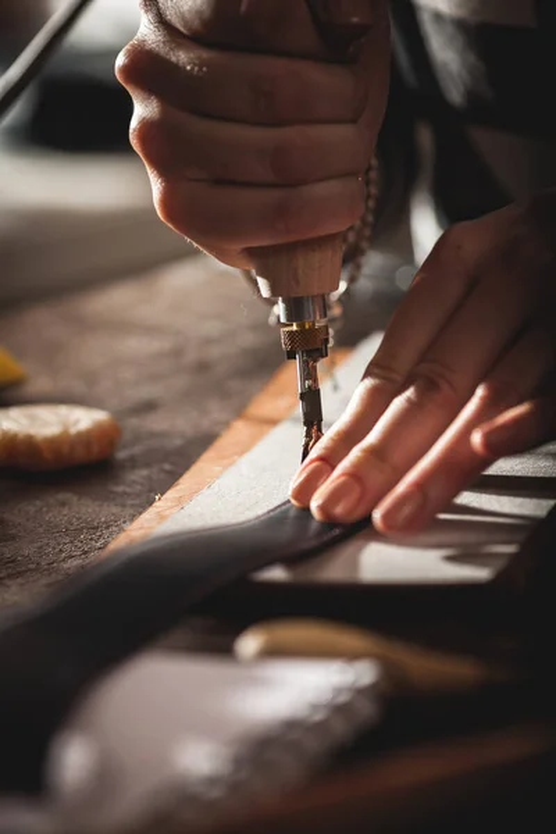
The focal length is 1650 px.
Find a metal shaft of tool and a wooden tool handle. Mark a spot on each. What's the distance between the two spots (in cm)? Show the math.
Metal shaft of tool: pixel (309, 402), depth ~ 50.3 cm
Wooden tool handle: pixel (299, 267), depth ~ 47.5 cm
Offset in the image plane ~ 3.9 cm
Depth offset = 50.3 - 47.5 = 2.8 cm
Total distance = sqrt(offset in the image plane**2 + depth offset**2) = sqrt(3.9**2 + 2.8**2) = 4.8 cm
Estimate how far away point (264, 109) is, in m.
0.467
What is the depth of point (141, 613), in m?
0.401
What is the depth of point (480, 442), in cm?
44.8
